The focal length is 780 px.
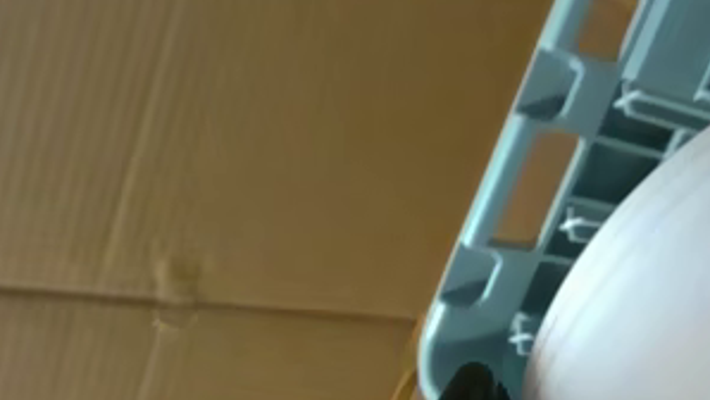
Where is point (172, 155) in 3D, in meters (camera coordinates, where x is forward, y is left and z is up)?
(0.466, 0.100, 0.026)

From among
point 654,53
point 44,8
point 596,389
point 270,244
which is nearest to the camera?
point 596,389

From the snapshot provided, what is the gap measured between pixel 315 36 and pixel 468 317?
0.630 feet

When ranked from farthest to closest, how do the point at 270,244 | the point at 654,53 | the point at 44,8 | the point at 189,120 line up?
the point at 270,244 → the point at 189,120 → the point at 44,8 → the point at 654,53

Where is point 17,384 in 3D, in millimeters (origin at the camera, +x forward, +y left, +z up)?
(503, 190, -105)

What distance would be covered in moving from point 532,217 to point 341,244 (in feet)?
0.624

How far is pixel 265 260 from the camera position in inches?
20.20

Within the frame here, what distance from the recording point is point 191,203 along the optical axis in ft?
1.581

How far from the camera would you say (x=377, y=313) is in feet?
1.829

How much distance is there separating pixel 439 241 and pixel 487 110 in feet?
0.325

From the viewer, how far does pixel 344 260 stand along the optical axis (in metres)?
0.530

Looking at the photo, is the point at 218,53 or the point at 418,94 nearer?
the point at 218,53

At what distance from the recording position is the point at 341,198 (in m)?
0.509

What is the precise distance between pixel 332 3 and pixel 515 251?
0.618ft

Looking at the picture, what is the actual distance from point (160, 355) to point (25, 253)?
0.345 feet

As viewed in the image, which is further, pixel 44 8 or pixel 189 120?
pixel 189 120

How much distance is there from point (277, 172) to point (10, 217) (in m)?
0.141

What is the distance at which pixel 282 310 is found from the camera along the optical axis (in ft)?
1.749

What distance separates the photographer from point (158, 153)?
0.463 m

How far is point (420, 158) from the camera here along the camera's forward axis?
0.513m

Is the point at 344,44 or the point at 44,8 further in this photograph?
the point at 344,44

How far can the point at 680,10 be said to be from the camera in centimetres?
31.4

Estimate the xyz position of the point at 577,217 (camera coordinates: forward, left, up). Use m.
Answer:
(0.348, -0.102, -0.009)
